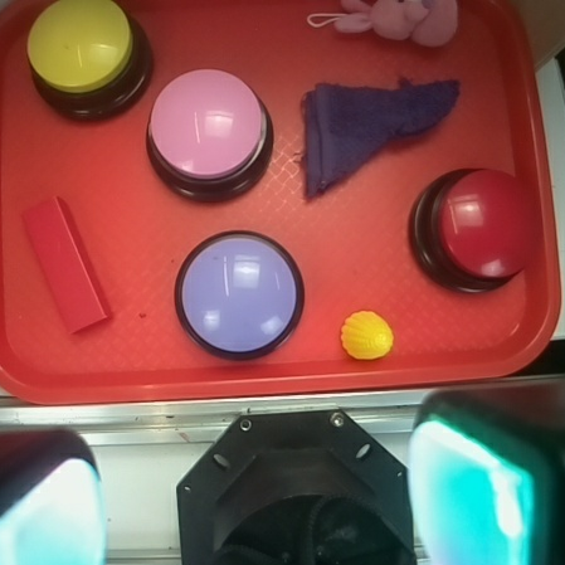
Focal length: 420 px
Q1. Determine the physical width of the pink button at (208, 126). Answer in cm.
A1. Just about 7.6 cm.

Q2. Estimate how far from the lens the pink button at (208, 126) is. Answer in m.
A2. That's 0.268 m.

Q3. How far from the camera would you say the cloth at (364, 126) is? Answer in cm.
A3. I'd estimate 28.1 cm.

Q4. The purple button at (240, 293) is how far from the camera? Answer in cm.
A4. The depth is 26.1 cm.

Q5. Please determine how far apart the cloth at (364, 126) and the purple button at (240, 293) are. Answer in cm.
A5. About 14.4 cm apart.

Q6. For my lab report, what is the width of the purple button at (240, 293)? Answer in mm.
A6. Approximately 81 mm.

